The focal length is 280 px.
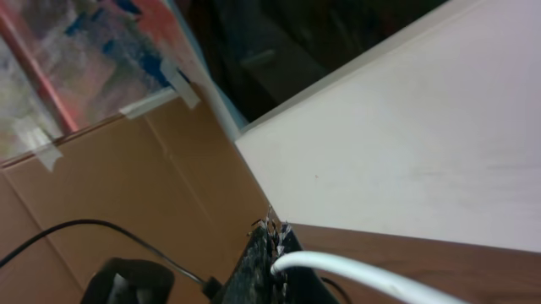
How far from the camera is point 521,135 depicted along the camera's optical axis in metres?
0.34

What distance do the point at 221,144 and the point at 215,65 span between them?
296mm

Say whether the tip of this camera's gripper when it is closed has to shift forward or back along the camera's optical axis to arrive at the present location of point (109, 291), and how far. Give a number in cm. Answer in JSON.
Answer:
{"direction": "forward", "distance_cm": 13.5}

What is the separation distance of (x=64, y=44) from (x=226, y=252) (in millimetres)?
827

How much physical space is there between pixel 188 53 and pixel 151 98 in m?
0.22

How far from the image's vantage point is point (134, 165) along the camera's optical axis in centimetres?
84.7

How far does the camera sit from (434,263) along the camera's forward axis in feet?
1.54

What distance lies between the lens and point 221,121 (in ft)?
3.30

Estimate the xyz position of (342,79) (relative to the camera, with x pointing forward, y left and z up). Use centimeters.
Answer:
(52.3, -14.3, 13.5)

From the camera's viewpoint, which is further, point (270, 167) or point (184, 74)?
point (184, 74)

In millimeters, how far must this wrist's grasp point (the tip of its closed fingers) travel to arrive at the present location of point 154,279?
204

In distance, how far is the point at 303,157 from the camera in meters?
0.73

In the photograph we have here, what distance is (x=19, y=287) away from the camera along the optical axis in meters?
0.68

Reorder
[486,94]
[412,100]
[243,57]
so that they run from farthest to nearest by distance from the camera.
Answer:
[243,57] → [412,100] → [486,94]

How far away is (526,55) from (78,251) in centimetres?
99.9

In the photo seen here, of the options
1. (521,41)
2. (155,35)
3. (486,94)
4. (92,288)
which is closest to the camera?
(92,288)

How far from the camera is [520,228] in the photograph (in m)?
0.39

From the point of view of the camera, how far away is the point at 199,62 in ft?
3.31

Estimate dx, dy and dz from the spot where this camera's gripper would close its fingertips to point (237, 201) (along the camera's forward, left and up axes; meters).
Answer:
(0.885, 0.107, -0.148)

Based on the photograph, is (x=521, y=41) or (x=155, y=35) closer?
(x=521, y=41)

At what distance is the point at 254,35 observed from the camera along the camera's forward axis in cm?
109.3

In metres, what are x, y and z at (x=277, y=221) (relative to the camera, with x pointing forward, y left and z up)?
(1.033, -0.036, -0.269)

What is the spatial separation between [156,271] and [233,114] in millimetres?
796

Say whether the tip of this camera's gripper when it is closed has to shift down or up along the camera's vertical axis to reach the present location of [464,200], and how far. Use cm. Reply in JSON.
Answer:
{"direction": "down", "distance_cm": 4.6}

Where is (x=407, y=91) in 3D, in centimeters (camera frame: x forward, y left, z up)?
(43.0, -21.9, 9.3)

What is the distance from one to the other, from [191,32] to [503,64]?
3.119ft

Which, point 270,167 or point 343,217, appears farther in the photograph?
point 270,167
